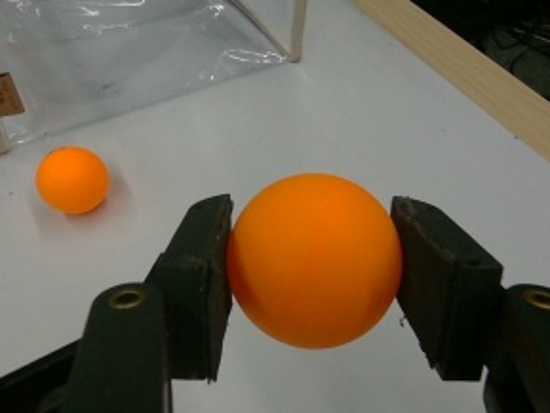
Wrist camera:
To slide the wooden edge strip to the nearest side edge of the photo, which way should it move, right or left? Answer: Right.
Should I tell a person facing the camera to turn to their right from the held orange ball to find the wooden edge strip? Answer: No.
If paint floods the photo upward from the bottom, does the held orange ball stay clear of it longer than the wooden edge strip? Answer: No.
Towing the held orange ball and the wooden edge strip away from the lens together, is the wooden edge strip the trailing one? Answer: No.
